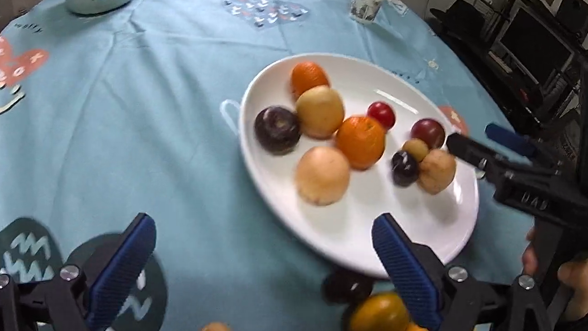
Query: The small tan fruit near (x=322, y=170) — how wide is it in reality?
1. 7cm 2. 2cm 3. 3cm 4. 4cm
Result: 4
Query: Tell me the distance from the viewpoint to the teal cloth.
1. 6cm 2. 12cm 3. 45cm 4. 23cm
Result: 4
